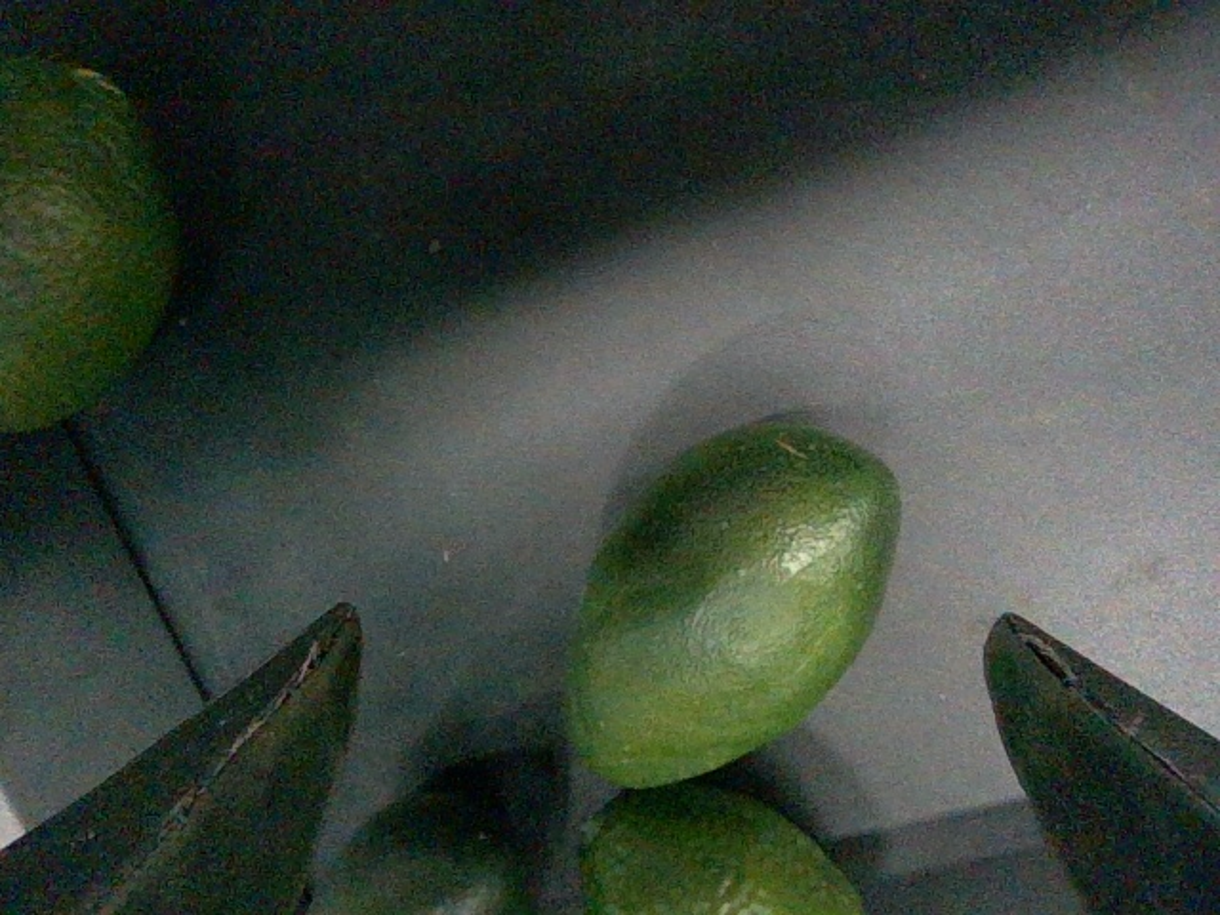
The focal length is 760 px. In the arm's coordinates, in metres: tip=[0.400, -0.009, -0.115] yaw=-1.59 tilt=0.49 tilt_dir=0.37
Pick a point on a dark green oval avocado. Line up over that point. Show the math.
Dark green oval avocado: at (734, 601)
Where the gripper would land: (693, 579)
Offset right in the image: about 0.008 m
Offset up in the image: about -0.003 m
Image right, in the arm's axes = (cos(yaw), sin(yaw)) = (cos(-1.59), sin(-1.59)) = (-0.019, -1.000)
Image up, in the arm's axes = (-sin(yaw), cos(yaw)) = (1.000, -0.019)
Move = offset right * image right + offset up * image up = 0.008 * (-0.019, -1.000) + (-0.003) * (1.000, -0.019) = (-0.003, -0.008) m
Goal = tip + move = (0.400, -0.009) + (-0.003, -0.008) = (0.397, -0.017) m
Distance to move = sqrt((-0.003)^2 + (-0.008)^2) = 0.009 m
Lined up before the move (within 0.02 m)? 0.009 < 0.02, so yes
